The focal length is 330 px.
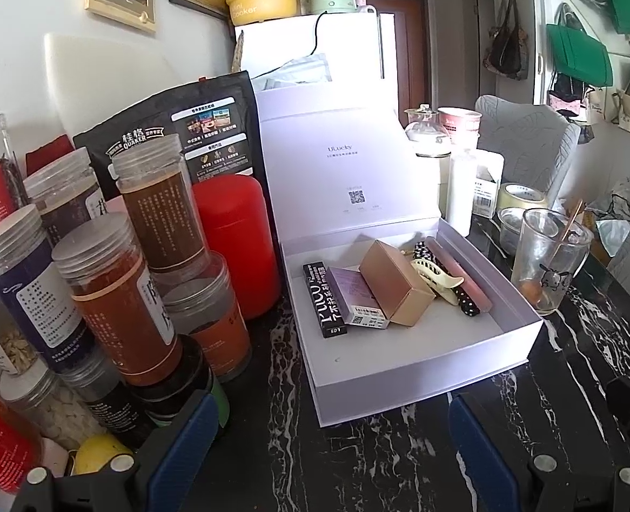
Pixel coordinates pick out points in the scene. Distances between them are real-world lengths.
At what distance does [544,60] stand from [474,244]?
5.791 feet

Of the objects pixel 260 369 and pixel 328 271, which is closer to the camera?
pixel 260 369

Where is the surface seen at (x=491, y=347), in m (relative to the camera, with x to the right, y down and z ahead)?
(0.151, 0.074, 0.247)

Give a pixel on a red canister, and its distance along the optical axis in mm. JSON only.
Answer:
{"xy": [235, 240], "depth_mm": 321}

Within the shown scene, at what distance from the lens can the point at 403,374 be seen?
0.238 m

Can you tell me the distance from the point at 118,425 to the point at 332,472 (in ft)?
0.619

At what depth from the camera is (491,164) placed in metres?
0.510

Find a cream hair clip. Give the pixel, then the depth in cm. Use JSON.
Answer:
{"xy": [435, 273], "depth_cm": 36.6}

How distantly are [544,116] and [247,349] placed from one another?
2.789ft

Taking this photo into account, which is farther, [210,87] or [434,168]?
[434,168]

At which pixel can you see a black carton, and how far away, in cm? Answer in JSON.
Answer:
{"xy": [324, 301], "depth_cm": 35.7}

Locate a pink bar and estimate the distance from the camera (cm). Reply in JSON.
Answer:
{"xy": [468, 282], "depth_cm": 34.0}

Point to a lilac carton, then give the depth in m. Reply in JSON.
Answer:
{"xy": [359, 297], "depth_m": 0.345}

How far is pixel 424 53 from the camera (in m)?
3.164

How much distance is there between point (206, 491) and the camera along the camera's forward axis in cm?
20.7

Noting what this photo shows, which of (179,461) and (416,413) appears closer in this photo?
(179,461)

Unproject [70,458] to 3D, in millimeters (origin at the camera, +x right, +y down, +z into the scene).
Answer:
(-222, 166, 192)

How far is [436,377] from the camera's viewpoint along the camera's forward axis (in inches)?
9.88

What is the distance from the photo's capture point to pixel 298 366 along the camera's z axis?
1.028ft

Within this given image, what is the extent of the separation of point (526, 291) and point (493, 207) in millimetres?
248

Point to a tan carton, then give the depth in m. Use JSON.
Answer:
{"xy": [397, 284], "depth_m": 0.327}

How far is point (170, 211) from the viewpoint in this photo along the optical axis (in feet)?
0.777

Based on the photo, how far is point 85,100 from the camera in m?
0.327
